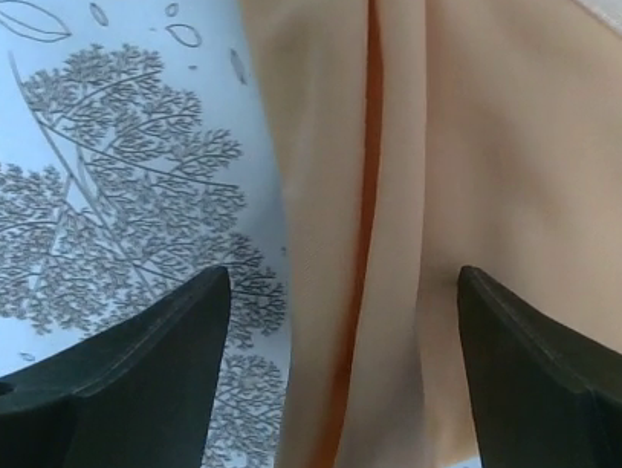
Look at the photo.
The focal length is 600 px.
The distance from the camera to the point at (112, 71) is 15cm.
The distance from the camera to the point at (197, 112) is 15cm.
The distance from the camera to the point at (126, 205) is 16cm.
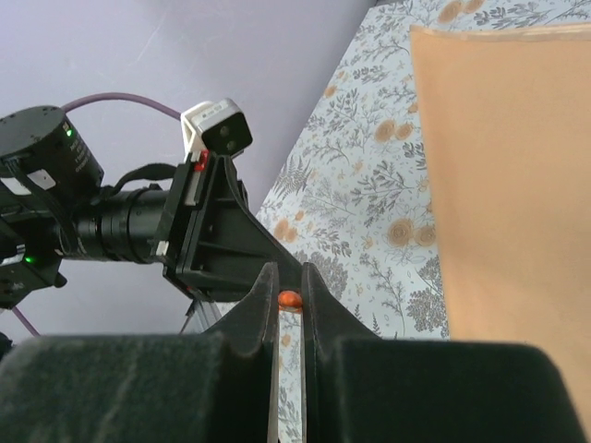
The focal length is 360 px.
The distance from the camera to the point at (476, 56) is 47cm.
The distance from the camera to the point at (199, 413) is 3cm.
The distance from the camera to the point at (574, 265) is 31cm.
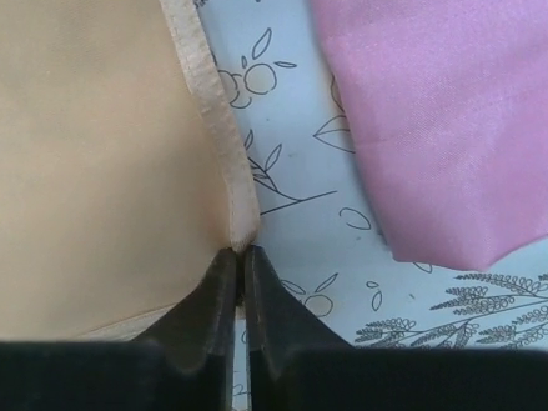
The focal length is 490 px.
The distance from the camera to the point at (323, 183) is 14cm.
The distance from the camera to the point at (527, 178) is 13cm.
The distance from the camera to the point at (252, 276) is 12cm.
